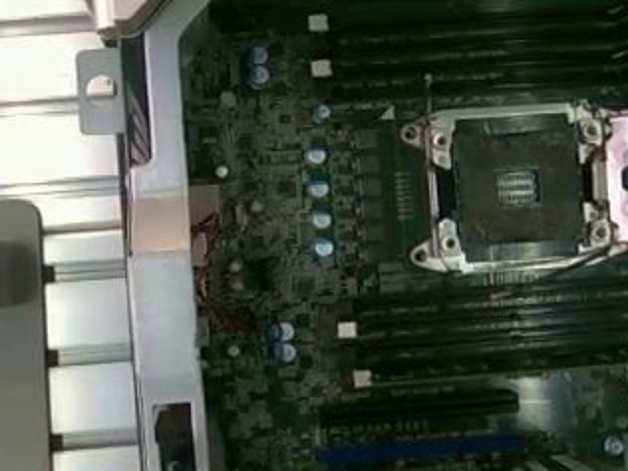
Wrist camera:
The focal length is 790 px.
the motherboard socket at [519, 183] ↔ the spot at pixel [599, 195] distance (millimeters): 36
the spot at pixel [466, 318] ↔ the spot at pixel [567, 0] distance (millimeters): 155
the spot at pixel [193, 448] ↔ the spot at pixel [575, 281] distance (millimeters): 230
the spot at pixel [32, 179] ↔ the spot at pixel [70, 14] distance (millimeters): 82
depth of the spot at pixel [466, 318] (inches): 14.5
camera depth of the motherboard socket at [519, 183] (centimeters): 37.1
